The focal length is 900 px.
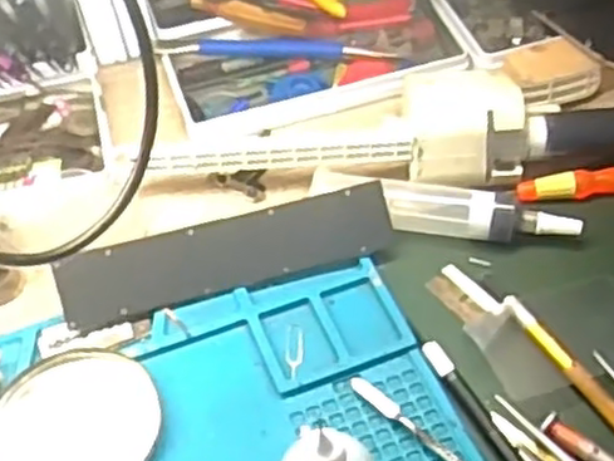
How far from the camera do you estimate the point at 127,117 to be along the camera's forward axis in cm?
55.7

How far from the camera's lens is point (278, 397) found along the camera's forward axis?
1.353 ft

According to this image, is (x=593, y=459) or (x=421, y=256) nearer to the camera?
(x=593, y=459)

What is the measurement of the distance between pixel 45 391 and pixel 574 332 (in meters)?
0.249

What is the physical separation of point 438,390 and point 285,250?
0.109 meters

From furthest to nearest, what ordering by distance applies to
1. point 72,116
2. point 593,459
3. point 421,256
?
1. point 72,116
2. point 421,256
3. point 593,459

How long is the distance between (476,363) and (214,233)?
0.145 metres

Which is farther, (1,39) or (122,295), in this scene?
(1,39)

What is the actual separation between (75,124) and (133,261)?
0.485 feet

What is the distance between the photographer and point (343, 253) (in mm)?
461

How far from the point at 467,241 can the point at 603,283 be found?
0.073 meters

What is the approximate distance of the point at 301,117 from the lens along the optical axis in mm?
541

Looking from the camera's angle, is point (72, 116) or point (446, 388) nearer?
point (446, 388)

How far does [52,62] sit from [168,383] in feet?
0.839

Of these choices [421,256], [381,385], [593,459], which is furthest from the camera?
[421,256]

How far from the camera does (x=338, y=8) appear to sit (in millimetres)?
597

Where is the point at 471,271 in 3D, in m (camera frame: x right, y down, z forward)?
(0.085, 0.021, 0.457)

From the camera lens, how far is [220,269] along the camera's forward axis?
45.4cm

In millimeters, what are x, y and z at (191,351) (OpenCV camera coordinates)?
(-55, 58, 432)

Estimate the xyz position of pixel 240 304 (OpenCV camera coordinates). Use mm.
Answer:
(-33, 37, 448)

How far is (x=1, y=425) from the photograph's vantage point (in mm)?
406

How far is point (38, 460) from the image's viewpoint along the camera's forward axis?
396 mm

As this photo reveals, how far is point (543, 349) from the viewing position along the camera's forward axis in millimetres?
418
